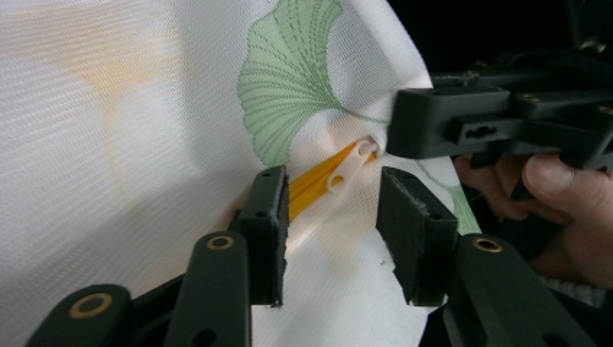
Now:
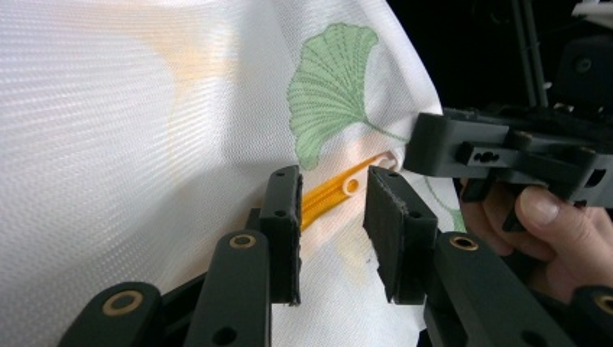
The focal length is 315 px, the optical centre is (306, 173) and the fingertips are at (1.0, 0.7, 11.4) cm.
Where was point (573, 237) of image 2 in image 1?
[589, 205]
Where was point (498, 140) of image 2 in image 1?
[496, 109]
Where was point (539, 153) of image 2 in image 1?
[547, 119]
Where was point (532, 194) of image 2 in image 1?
[540, 163]
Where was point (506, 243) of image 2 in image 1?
[520, 208]
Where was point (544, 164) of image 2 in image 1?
[552, 131]
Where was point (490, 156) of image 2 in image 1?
[486, 130]
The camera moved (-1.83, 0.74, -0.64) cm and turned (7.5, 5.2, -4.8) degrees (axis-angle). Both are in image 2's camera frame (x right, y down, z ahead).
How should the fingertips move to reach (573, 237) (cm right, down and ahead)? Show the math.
Match in image 1: (589, 205)
Lens distortion: small
Without the rotation = (589, 205) rotated by (-7.5, -5.2, 4.8) degrees = (542, 265)
Disparity in x = 542 - 573 = -31 px
Pixels from centre = 542 - 306 = 236 px
Depth = (focal length * move right - pixels from centre * move ahead) / disparity = (315 * (-1.83) - 236 * (-0.64)) / (-31) = (-576.45 - (-151.04)) / (-31) = -425.41 / (-31) = 13.7 cm
Right of the camera = (x - centre x) * depth / focal length = (573 - 306) * 13.7 / 315 = 11.6 cm
Down from the camera = (y - centre y) * depth / focal length = (237 - 173) * 13.7 / 315 = 2.8 cm
Offset = (right, down, depth) - fingertips = (11.6, 2.8, 13.7) - (1.0, 0.7, 11.4) = (10.6, 2.1, 2.3) cm
Would the fingertips close on that exact spot? no
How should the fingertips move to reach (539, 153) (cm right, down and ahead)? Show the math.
Match in image 1: (547, 119)
Lens distortion: small
Without the rotation = (547, 119) rotated by (-7.5, -5.2, 4.8) degrees = (504, 180)
Disparity in x = 504 - 539 = -35 px
Pixels from centre = 504 - 306 = 198 px
Depth = (focal length * move right - pixels from centre * move ahead) / disparity = (315 * (-1.83) - 198 * (-0.64)) / (-35) = (-576.45 - (-126.72)) / (-35) = -449.73 / (-35) = 12.8 cm
Right of the camera = (x - centre x) * depth / focal length = (539 - 306) * 12.8 / 315 = 9.5 cm
Down from the camera = (y - centre y) * depth / focal length = (153 - 173) * 12.8 / 315 = -0.8 cm
Offset = (right, down, depth) - fingertips = (9.5, -0.8, 12.8) - (1.0, 0.7, 11.4) = (8.5, -1.5, 1.4) cm
Would the fingertips close on that exact spot? no
